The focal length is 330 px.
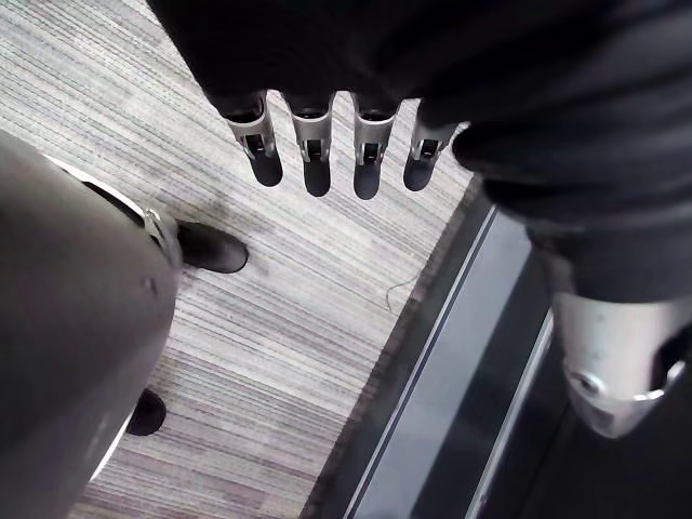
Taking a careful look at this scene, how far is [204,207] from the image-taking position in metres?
0.509

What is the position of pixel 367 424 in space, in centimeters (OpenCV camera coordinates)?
(2.0, 27.1, 57.5)

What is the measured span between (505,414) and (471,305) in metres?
0.199

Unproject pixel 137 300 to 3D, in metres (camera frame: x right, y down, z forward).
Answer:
(-0.114, 0.016, 0.172)

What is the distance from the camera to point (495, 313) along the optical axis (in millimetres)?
529

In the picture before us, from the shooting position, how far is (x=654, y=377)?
0.087 m

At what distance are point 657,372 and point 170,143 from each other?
57.9 cm

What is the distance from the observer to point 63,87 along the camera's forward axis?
448mm

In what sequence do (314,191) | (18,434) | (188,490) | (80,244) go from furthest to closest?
(188,490) > (314,191) > (80,244) > (18,434)

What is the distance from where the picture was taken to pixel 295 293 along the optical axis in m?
0.559

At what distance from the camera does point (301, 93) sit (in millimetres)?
80

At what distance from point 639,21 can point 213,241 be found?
495 millimetres

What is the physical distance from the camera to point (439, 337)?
0.500m

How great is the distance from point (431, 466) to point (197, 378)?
1.286ft

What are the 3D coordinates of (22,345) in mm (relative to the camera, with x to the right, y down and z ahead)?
(-95, 22, 93)

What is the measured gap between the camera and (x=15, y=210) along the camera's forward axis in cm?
10.9

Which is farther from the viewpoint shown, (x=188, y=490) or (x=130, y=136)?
(x=188, y=490)

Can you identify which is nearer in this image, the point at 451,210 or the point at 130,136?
the point at 130,136

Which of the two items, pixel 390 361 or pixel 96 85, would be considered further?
pixel 390 361

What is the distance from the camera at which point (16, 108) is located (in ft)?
1.426

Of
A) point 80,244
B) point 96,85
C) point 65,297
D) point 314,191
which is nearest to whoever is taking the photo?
point 65,297

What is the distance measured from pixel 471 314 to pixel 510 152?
0.485 meters

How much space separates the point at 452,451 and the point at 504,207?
0.548m
